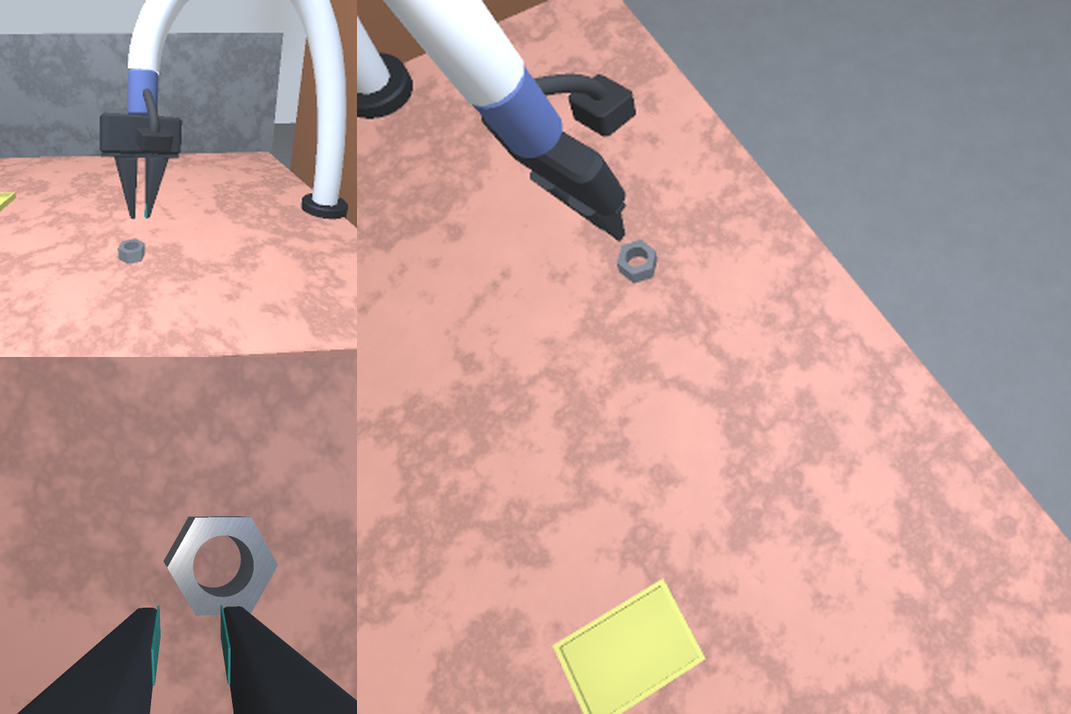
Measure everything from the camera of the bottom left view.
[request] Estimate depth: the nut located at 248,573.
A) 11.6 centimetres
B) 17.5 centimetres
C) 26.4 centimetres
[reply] B
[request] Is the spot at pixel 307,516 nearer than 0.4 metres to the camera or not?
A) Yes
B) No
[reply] A
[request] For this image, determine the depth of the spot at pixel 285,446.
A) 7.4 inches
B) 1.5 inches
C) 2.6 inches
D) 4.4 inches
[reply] A
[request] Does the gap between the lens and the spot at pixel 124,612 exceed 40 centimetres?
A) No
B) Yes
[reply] A
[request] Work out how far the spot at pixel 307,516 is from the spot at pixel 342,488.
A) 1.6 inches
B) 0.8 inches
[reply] B
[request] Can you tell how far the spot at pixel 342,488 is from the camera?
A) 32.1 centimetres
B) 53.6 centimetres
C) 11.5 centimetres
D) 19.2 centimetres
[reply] D
